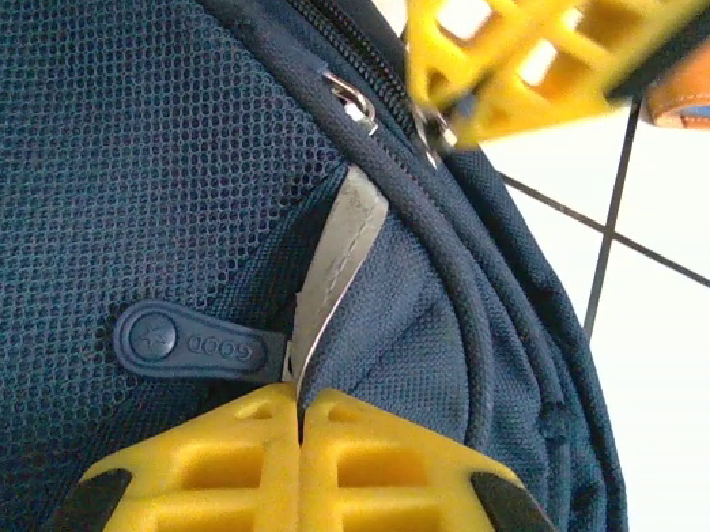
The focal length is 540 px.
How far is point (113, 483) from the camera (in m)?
0.06
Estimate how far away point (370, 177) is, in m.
0.10
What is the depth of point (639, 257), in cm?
19.9
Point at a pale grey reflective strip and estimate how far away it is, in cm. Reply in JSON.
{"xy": [343, 237], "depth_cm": 9.1}
